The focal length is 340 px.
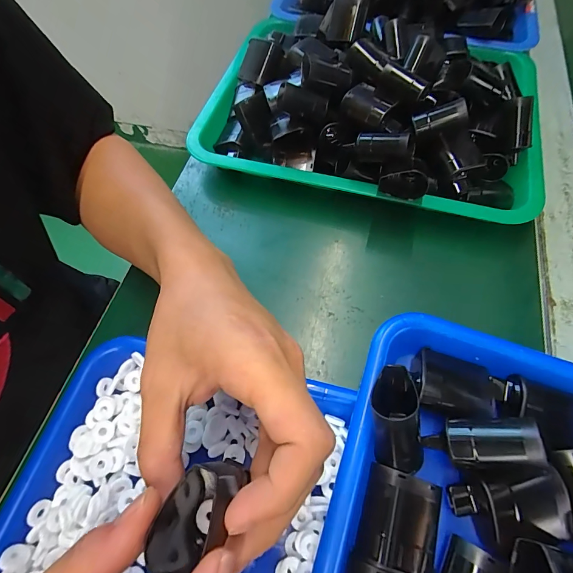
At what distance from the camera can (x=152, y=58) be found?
942 mm

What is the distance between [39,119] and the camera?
24.1 cm

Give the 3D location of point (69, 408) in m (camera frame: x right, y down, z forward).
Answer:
(-0.146, 0.082, 0.239)

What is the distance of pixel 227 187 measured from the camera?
35.3cm

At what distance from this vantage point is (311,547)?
203mm

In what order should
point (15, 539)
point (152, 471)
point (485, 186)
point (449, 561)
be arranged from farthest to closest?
point (485, 186), point (15, 539), point (449, 561), point (152, 471)

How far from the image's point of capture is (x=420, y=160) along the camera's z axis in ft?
0.955

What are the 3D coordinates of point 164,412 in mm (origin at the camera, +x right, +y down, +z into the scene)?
(-52, 54, 151)

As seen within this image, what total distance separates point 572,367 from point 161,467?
0.749ft

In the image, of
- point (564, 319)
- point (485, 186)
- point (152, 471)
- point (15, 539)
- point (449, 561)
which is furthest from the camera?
point (485, 186)

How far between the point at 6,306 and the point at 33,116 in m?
0.134

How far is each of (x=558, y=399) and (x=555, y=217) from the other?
0.661 feet

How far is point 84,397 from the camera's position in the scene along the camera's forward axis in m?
0.243

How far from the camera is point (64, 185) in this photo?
0.271 metres

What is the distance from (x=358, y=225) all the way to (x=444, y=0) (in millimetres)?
335

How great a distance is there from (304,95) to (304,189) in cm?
8.4

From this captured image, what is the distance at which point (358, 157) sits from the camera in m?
0.291

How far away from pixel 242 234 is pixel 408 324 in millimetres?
179

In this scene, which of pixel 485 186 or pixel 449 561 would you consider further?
pixel 485 186

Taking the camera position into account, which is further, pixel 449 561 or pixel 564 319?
pixel 564 319

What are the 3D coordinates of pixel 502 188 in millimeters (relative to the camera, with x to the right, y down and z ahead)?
(196, -90, 302)

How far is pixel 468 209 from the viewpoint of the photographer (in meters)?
0.285

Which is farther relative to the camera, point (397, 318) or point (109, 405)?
point (109, 405)
